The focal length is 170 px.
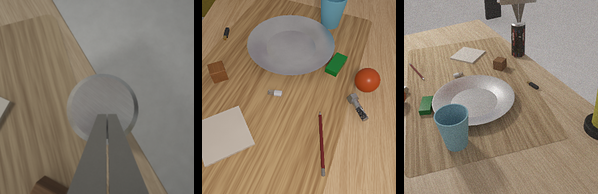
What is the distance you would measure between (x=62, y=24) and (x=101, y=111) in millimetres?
222

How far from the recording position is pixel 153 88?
1.078 m

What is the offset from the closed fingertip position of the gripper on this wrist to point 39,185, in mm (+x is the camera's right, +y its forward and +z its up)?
(-74, 88, -88)

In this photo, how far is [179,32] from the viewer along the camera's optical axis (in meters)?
1.163

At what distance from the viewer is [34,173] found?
0.779 ft

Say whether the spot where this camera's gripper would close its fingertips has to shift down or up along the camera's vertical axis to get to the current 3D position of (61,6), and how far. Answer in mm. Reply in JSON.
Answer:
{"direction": "up", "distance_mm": 657}

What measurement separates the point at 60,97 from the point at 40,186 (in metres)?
0.120

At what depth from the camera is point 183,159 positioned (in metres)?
0.985

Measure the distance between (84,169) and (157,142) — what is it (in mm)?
1040

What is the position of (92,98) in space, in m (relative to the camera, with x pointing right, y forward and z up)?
(-0.003, 0.122, -0.001)

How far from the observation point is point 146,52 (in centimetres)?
113.3

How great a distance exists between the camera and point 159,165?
0.979 meters

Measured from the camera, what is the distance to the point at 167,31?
45.91 inches

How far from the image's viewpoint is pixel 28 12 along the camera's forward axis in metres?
0.293

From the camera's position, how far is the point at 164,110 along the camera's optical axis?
41.24 inches

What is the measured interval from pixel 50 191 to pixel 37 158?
0.185 feet

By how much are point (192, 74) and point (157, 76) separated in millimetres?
234

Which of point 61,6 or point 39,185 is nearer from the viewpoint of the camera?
point 39,185

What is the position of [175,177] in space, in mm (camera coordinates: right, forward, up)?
(454, 966, -463)

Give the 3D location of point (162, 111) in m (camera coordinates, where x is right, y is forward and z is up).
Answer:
(0.412, 1.047, -0.090)

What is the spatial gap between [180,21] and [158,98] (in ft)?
1.926
